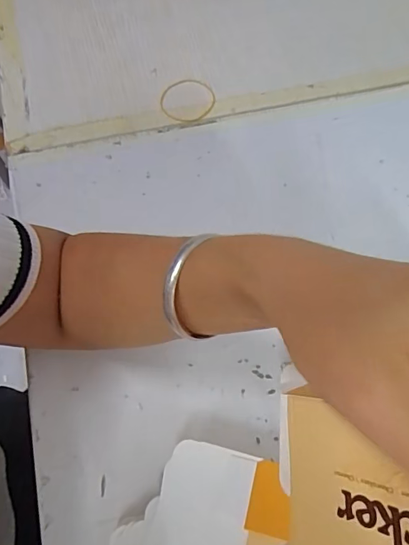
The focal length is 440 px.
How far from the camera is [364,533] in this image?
149 millimetres

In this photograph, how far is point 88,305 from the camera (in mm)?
259

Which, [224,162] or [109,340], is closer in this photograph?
[109,340]

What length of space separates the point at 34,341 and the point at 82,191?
0.18m

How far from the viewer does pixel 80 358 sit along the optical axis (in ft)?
1.12

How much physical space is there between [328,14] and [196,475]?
20.93 inches

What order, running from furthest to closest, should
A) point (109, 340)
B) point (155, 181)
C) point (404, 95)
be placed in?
point (404, 95)
point (155, 181)
point (109, 340)

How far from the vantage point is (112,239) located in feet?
0.92

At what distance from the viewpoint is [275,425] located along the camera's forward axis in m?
0.31

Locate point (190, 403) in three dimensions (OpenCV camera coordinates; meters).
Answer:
(-0.009, 0.094, 0.323)

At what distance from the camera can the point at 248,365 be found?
335mm

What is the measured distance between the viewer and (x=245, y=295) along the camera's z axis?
0.17 m

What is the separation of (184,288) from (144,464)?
154 mm

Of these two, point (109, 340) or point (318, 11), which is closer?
point (109, 340)

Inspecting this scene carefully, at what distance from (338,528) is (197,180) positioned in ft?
1.09

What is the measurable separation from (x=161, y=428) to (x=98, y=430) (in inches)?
1.71

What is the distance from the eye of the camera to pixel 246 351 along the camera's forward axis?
33.9cm

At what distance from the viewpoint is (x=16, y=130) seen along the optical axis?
17.78 inches

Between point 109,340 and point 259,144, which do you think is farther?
point 259,144

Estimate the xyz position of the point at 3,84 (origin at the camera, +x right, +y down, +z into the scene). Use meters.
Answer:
(-0.217, -0.206, 0.489)

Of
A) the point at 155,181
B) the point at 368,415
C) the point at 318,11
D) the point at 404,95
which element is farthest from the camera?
the point at 318,11

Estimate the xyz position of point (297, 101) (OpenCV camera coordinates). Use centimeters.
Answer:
(10.3, -18.8, 46.6)

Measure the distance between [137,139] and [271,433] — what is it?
30.8 centimetres
